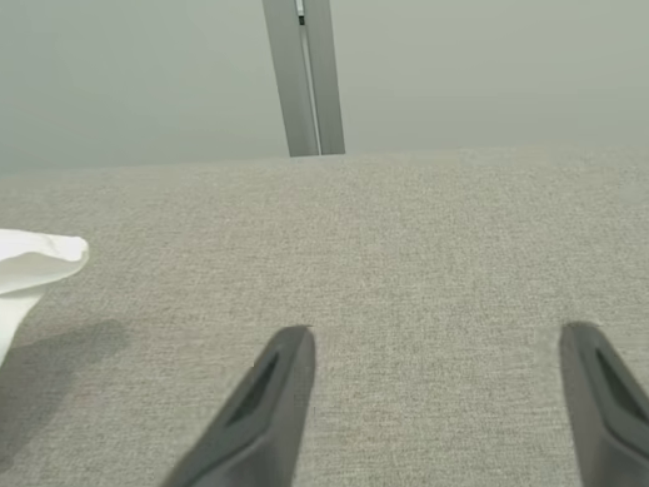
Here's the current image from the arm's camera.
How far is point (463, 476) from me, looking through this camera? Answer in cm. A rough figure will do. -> Close to 21 cm.
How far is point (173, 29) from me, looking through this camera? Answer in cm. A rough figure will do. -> Close to 69 cm.
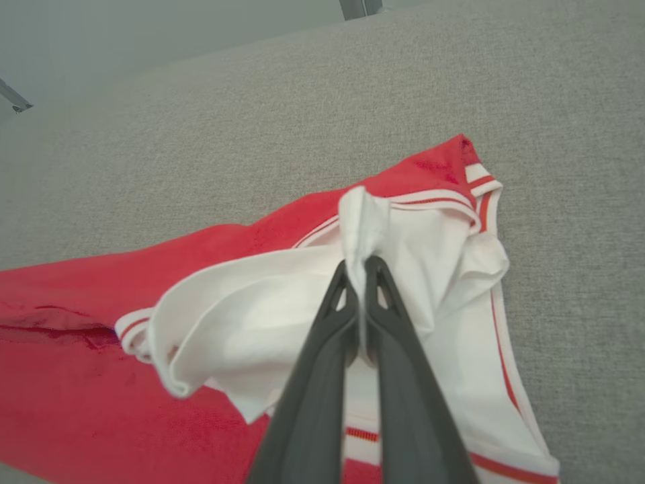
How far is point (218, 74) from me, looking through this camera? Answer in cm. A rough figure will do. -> Close to 32 cm.
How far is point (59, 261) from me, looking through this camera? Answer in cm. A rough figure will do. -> Close to 25 cm.
